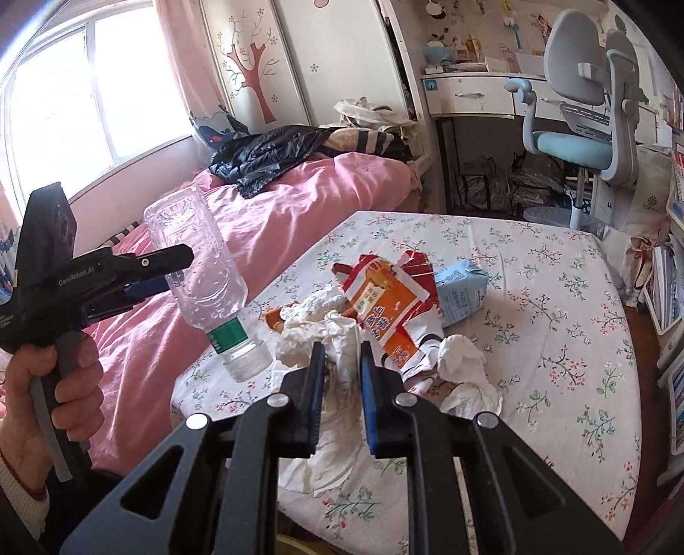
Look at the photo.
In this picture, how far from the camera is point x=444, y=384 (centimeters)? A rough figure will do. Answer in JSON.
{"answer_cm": 21}
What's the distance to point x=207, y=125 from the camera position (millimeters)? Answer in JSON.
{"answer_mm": 1156}
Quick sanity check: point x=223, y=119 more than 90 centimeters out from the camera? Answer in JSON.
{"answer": true}
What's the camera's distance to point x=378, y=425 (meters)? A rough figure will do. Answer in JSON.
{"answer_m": 0.07}
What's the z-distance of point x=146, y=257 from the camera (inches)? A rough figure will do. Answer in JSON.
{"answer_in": 5}
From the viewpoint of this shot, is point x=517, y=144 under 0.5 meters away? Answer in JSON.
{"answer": false}
